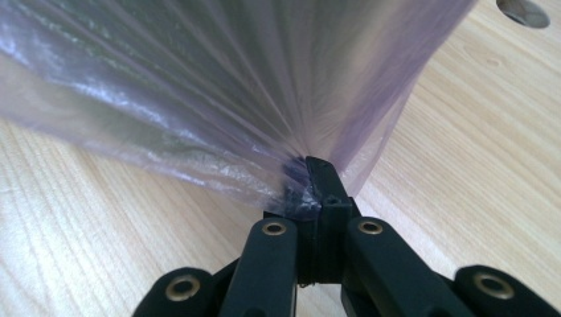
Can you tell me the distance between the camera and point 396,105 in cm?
17.5

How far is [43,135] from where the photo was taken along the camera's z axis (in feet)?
0.414

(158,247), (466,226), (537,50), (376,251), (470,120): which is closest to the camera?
(376,251)

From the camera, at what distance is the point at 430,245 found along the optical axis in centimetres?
13.7

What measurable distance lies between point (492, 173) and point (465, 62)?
94 millimetres

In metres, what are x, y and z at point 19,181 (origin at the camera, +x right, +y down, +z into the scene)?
(-0.114, 0.010, 0.125)

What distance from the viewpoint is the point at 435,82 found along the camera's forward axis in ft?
0.642

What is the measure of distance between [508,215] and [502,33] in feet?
0.572

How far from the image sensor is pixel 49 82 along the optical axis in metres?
0.129

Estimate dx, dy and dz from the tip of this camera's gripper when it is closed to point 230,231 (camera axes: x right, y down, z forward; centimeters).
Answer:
(-3.0, 2.4, 1.5)

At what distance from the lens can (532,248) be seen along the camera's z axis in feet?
0.472

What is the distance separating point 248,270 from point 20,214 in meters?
0.118

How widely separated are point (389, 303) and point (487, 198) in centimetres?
14.0

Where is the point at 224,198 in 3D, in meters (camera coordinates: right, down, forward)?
(-0.023, 0.016, 0.118)

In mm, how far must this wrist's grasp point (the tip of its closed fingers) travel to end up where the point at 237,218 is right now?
34

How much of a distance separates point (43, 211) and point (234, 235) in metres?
0.081

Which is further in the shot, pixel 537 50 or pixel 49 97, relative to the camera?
pixel 537 50

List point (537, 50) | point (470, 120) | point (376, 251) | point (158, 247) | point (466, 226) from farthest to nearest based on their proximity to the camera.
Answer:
point (537, 50)
point (470, 120)
point (466, 226)
point (158, 247)
point (376, 251)

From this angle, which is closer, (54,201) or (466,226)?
(54,201)

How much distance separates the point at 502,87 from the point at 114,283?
26.1cm

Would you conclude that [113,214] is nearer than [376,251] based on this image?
No

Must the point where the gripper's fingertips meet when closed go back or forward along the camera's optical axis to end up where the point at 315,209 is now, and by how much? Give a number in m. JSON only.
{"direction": "back", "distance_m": 0.033}

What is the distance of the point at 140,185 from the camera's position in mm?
131

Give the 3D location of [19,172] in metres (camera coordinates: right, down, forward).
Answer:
(-0.116, 0.006, 0.127)

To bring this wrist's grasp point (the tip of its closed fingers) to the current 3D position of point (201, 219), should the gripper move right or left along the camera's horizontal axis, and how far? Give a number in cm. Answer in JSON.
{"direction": "left", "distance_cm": 4.4}

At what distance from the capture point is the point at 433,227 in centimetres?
14.2

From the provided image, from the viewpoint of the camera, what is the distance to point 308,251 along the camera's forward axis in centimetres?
8.0
